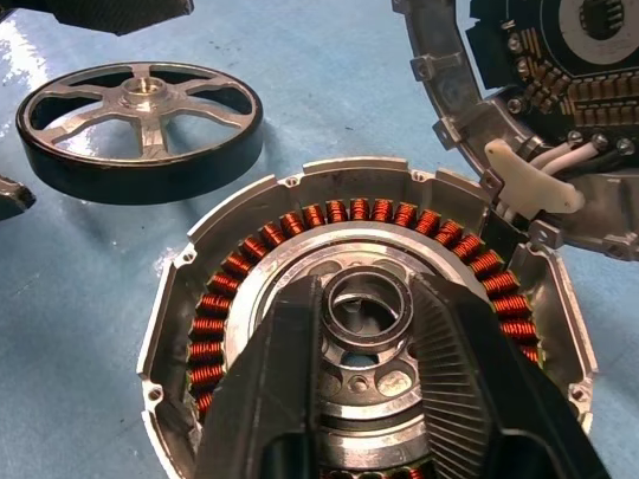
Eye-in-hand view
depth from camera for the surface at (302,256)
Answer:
about 4.6 in
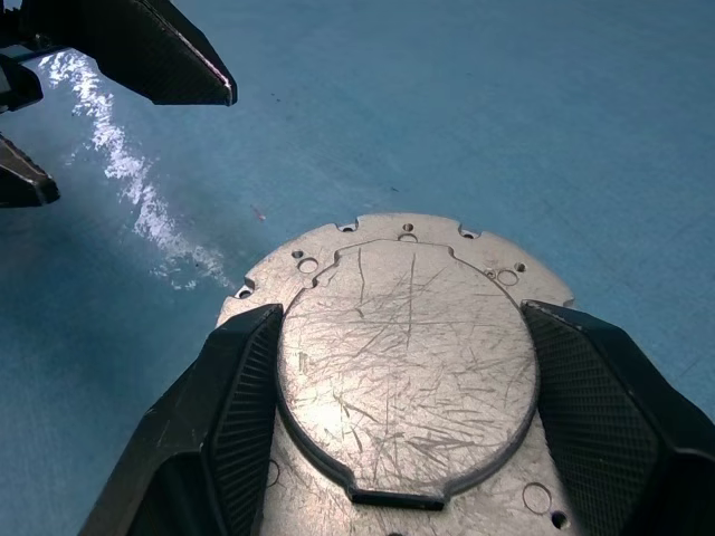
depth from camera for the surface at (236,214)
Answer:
about 7.3 in
